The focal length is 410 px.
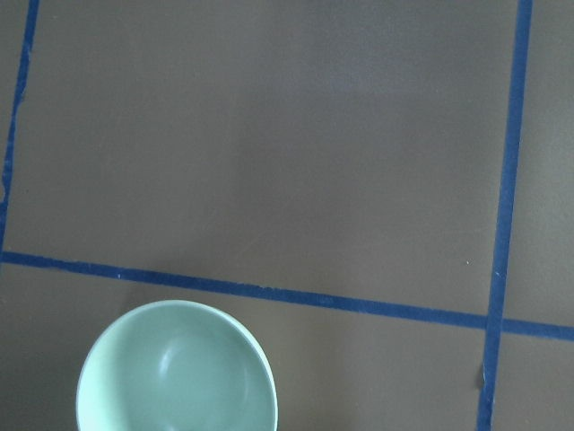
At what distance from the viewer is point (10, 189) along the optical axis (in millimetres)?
353

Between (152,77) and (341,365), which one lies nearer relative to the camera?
(341,365)

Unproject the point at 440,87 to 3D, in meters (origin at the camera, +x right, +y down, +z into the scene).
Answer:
(0.115, -0.095, 0.311)

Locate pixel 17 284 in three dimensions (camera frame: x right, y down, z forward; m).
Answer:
(-0.227, 0.059, 0.348)

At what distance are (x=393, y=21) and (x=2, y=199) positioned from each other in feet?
1.161

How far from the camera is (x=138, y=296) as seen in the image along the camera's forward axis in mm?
335

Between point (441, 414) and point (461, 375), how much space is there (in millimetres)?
32

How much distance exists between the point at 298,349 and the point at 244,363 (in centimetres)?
4.2

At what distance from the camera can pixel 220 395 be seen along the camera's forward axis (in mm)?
316

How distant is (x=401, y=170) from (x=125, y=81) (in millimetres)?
236

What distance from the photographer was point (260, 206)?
12.78 inches

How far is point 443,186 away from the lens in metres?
0.308

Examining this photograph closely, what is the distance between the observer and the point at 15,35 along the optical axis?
0.359 m

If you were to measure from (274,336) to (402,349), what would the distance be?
9.6 centimetres

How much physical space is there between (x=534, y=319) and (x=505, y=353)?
0.104 ft

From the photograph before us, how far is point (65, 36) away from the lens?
1.158ft

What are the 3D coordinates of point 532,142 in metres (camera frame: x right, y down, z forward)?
(0.178, -0.052, 0.301)

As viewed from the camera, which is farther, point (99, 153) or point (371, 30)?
point (99, 153)

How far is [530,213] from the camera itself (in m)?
0.299

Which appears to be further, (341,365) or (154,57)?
(154,57)

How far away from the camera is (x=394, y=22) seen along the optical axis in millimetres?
318
